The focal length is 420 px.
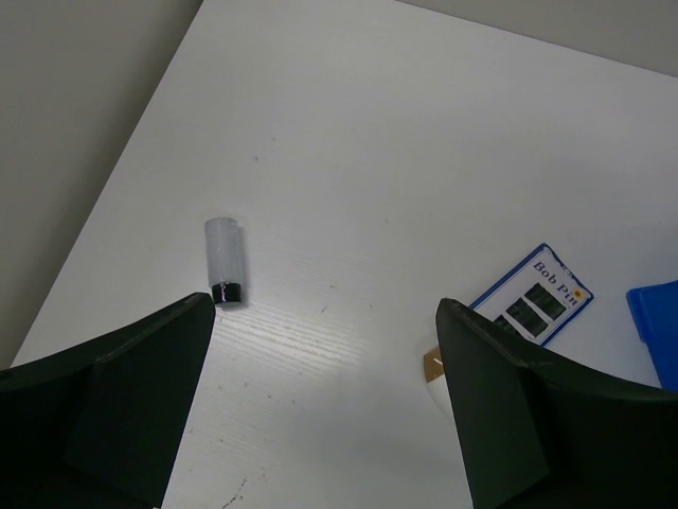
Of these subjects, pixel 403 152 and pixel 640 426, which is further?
pixel 403 152

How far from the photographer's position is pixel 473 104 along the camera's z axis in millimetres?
509

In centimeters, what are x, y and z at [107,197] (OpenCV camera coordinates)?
(-26.5, -6.9, 47.4)

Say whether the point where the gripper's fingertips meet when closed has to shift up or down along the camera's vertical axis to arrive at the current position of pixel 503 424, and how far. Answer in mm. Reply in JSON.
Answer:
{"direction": "down", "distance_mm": 20}

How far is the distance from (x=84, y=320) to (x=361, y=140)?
366mm

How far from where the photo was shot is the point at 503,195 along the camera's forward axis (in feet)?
1.57

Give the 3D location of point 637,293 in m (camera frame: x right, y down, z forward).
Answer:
(0.315, 0.037, 0.434)

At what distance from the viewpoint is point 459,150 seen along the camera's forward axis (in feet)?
1.61

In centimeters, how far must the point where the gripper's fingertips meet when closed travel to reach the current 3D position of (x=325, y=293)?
29.7

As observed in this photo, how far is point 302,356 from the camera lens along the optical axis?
1.405 feet

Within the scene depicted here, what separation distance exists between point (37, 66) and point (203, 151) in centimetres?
17.1

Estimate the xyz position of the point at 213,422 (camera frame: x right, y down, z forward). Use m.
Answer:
(-0.125, 0.163, 0.410)

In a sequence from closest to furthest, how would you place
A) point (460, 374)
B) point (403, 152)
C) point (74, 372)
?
point (74, 372) < point (460, 374) < point (403, 152)

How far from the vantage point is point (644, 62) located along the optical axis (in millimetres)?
520

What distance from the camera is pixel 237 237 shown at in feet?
1.47

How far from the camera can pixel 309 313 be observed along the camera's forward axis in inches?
17.34

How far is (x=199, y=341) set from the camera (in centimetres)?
13.7

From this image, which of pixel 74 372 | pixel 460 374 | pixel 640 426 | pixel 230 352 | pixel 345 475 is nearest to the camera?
pixel 640 426

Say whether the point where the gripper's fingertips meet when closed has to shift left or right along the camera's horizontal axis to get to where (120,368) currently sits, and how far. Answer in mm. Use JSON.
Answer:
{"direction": "left", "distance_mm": 40}

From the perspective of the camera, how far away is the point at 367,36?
0.54 meters

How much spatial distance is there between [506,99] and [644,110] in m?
0.17

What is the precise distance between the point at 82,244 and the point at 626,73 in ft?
2.26

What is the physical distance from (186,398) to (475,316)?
0.294ft

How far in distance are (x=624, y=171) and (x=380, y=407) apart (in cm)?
39.5

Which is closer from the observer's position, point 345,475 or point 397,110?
point 345,475

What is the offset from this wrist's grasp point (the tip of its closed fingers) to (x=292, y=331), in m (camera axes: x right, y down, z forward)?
(-0.042, 0.059, 0.286)
